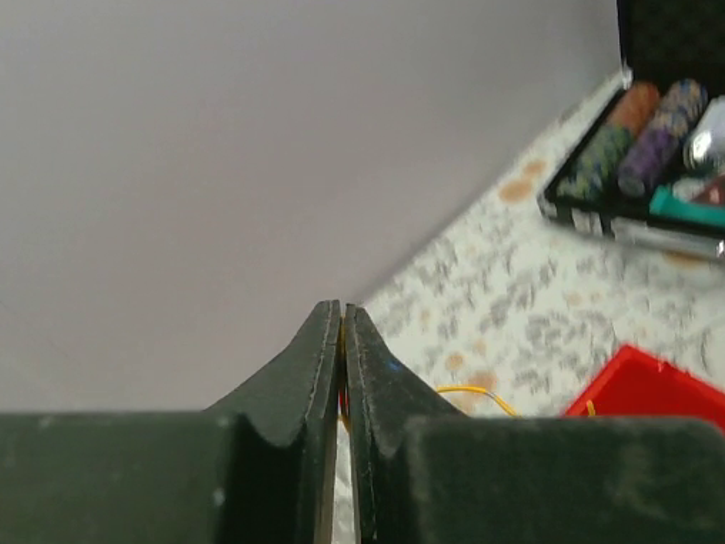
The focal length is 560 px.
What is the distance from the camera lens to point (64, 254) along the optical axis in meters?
0.447

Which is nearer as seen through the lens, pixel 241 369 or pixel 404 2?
pixel 404 2

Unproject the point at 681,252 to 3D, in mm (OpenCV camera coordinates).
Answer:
(290, -18, 512)

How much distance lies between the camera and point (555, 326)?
20.44 inches

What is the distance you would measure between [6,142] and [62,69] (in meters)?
0.066

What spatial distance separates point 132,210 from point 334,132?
20.2 centimetres

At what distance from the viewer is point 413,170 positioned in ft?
2.020

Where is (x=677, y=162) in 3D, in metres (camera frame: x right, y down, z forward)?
(0.313, -0.110, 0.556)

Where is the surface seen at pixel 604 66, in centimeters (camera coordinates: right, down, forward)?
(31.7, -27.0, 72.7)

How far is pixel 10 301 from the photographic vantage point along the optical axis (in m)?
0.439

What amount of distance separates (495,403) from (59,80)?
0.434 m

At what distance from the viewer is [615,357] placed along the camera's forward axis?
390 mm

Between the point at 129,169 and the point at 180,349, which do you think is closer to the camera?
the point at 129,169

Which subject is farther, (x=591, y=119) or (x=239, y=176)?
(x=591, y=119)

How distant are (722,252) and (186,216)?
1.464 feet

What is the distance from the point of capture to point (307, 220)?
564 millimetres

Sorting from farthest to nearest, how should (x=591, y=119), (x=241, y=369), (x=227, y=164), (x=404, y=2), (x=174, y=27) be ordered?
(x=591, y=119) → (x=241, y=369) → (x=404, y=2) → (x=227, y=164) → (x=174, y=27)

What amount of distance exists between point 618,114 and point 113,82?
0.505m

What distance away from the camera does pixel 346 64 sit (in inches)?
20.38

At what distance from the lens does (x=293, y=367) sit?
0.319 feet

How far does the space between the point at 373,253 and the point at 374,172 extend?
0.312 feet

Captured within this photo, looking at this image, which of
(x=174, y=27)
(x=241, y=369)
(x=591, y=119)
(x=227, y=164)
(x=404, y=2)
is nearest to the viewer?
(x=174, y=27)

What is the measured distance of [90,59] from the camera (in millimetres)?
401
